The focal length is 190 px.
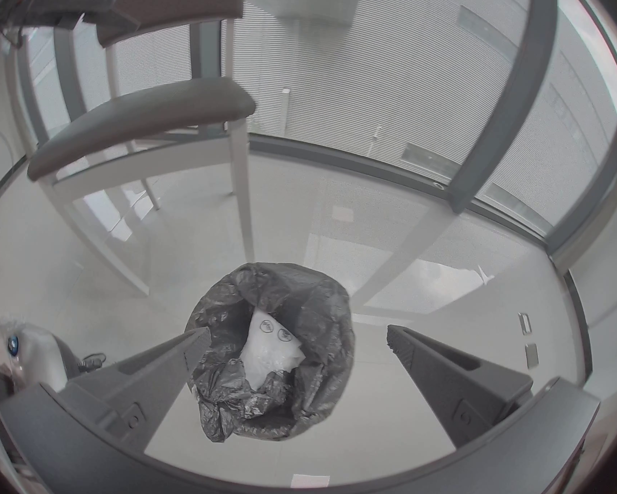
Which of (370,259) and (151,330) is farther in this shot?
(370,259)

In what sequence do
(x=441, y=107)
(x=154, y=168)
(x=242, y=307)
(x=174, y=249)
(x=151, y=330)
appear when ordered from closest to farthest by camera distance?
(x=154, y=168) < (x=242, y=307) < (x=151, y=330) < (x=174, y=249) < (x=441, y=107)

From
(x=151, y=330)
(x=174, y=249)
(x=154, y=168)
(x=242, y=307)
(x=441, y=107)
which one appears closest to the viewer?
(x=154, y=168)

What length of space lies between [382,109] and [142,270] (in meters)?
1.197

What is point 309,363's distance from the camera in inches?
8.69

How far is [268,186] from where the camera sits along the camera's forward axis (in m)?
0.782

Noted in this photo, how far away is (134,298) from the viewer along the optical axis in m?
0.401

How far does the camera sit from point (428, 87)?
2.008 feet

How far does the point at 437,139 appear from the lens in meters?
0.796

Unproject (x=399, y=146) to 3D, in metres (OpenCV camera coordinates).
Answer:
(0.501, -0.538, 0.874)

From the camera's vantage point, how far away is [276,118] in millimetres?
849

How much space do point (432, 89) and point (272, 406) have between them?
1215 millimetres

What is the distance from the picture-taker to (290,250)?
0.608 meters

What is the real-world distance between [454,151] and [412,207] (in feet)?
1.441

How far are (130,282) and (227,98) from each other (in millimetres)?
476

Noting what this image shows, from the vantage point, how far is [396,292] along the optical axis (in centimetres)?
57.7

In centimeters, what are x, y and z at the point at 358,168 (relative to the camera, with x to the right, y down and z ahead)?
(27.0, -41.5, 93.0)

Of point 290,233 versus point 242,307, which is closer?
point 242,307

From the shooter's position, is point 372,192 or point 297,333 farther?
point 372,192

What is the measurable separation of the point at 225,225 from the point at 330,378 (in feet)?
1.881

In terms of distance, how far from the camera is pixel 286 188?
2.599 ft

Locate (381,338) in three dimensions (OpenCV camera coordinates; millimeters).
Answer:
(209, 259, 485)

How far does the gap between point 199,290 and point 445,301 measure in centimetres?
82.0
